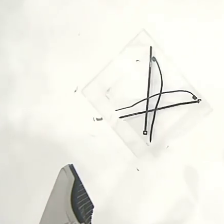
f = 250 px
| the spot at pixel <41, 162> depth beyond the spot at pixel <160, 31> (cm) | 7.0 |
| camera proximity the spot at pixel <177, 85> vs the spot at pixel <54, 213> | spot at pixel <54, 213> |
| the spot at pixel <215, 204> depth from viewpoint (cm) | 25.5 |
| distance the spot at pixel <96, 138> to the spot at pixel <177, 85> (cm) | 11.7 |
| farther one between the spot at pixel <96, 138> and the spot at pixel <222, 121> | spot at pixel <96, 138> |
